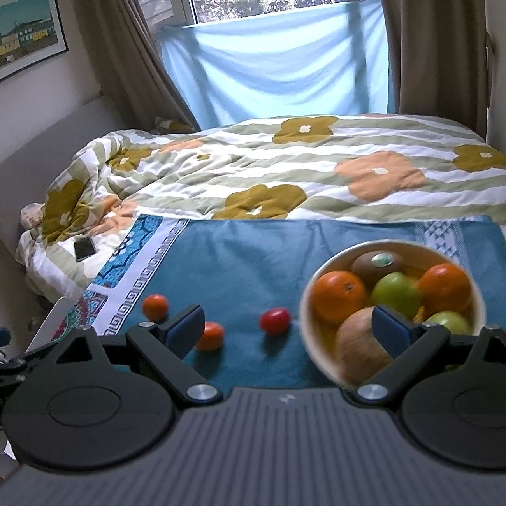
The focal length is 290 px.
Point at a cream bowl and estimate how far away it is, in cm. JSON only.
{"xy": [477, 290], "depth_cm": 26.4}
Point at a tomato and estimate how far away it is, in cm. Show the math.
Pixel: (274, 320)
Edge pixels: (260, 328), (291, 316)
Apparent size = √((291 - 260)² + (328 - 316)²) = 33 px
Actual size ≈ 3.6 cm
Distance from the camera = focal length × actual size / apparent size = 290 × 3.6 / 33 = 31.6 cm
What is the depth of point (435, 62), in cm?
104.8
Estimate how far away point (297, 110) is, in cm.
154.3
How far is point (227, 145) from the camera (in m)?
1.216
